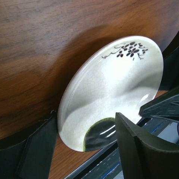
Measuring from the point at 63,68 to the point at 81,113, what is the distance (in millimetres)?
54

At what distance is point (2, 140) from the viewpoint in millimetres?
79

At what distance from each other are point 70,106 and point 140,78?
0.10 m

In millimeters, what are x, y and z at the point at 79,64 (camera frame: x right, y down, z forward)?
(-10, -24, 141)

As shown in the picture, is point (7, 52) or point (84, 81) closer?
point (7, 52)

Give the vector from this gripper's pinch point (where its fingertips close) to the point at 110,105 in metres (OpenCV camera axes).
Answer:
(0.029, -0.005, 0.040)

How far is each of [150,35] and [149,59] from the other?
0.04 meters

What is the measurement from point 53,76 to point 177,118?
0.15m

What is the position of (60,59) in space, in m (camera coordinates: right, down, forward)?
(-0.025, -0.026, 0.126)

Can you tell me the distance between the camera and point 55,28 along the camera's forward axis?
0.365ft

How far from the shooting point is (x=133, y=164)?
0.278 feet

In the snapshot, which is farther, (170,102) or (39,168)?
(170,102)

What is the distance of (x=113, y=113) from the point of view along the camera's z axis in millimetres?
199

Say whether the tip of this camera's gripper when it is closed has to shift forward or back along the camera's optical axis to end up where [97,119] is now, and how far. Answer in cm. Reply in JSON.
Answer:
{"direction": "forward", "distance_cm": 3.4}

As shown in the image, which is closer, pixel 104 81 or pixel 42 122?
pixel 42 122

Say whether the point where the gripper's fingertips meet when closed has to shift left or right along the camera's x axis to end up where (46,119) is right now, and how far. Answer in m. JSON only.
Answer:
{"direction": "left", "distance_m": 0.033}

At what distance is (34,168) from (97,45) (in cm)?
11.4

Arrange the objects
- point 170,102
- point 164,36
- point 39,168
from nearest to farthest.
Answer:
point 39,168 < point 170,102 < point 164,36

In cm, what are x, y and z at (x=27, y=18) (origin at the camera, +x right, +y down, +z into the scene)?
(-4.1, -4.7, 9.7)

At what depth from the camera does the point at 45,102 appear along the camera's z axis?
13.6 cm

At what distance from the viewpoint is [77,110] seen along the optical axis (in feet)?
0.50

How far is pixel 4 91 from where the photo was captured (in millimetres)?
109

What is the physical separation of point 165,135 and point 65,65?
485mm

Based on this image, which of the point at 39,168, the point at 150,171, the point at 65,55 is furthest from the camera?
the point at 65,55

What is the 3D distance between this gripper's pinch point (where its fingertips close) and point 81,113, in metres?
0.01

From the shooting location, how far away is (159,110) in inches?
6.20

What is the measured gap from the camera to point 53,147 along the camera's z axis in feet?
0.41
